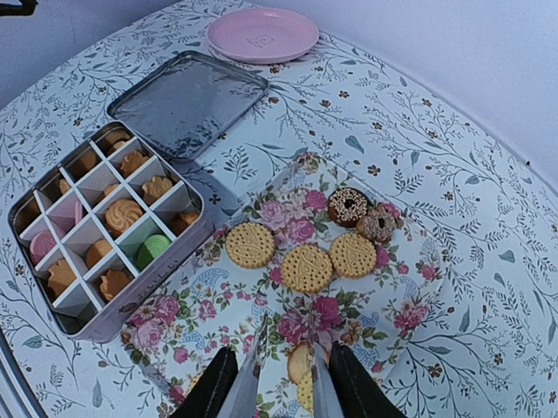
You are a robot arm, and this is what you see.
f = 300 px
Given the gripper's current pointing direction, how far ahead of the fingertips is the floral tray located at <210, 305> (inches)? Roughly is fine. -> 5 inches
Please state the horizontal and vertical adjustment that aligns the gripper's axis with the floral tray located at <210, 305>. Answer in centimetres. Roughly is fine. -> Left by 7 centimetres, then down by 11 centimetres
